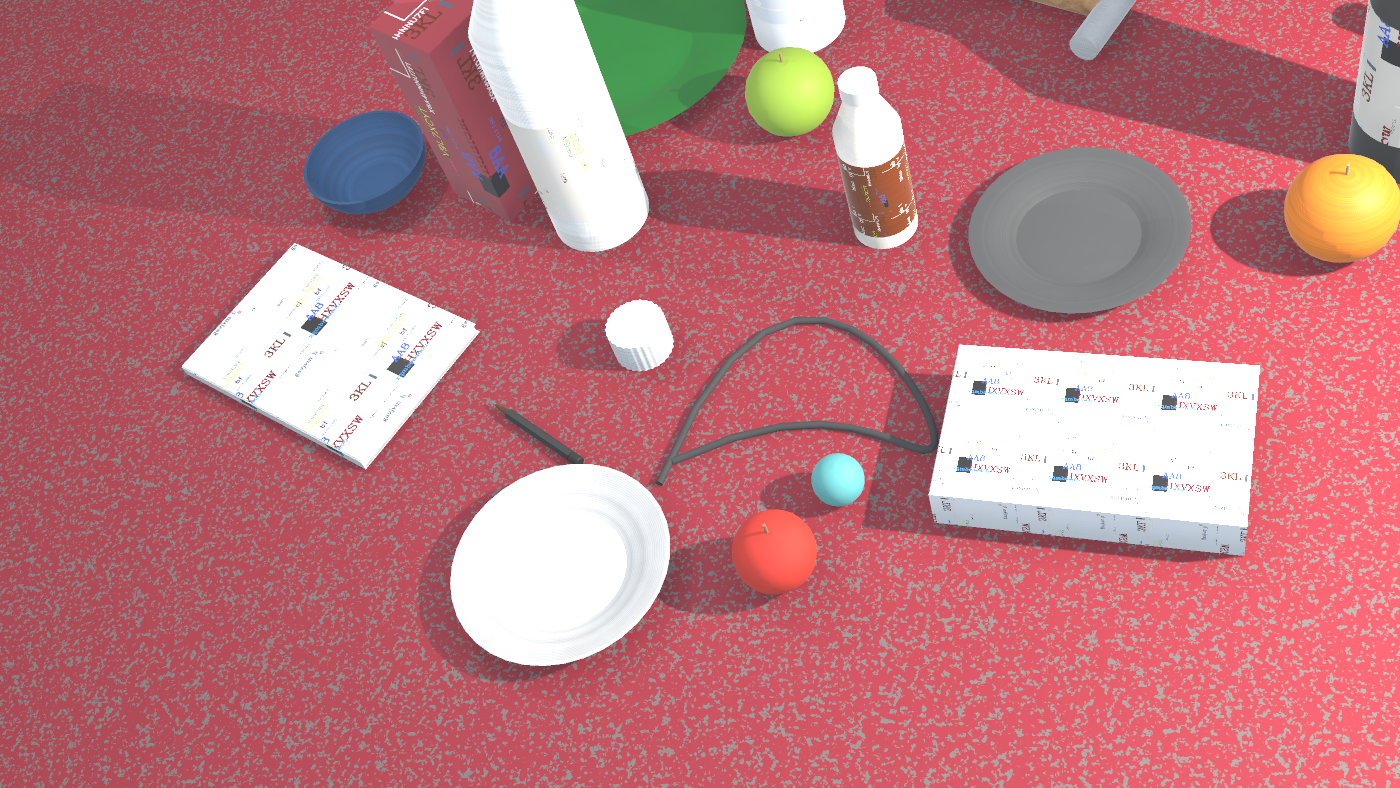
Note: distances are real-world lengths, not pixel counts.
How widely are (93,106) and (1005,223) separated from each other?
994 mm

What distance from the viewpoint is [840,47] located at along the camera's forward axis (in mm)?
1482

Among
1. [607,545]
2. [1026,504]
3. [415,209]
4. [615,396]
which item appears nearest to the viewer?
[1026,504]

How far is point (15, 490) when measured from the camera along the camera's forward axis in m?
1.40

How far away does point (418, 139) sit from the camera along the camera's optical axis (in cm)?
149.8

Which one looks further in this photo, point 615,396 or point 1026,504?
point 615,396

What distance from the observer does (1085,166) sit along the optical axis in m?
1.32

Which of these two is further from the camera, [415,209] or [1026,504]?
[415,209]

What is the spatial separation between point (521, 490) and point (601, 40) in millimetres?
527

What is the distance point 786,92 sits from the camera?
1.37 m

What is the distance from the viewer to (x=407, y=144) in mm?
1517

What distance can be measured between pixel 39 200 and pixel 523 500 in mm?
713

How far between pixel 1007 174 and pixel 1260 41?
0.853ft

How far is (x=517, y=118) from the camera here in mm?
1279

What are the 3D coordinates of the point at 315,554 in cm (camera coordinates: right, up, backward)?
(-31.1, -13.0, -128.0)

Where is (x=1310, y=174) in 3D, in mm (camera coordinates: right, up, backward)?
(458, 165, -1186)

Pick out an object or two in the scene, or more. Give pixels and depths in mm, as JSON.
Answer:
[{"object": "bowl", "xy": [366, 162], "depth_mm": 1531}, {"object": "plate", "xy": [560, 564], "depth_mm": 1216}]

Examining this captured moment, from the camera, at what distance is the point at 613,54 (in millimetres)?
1543
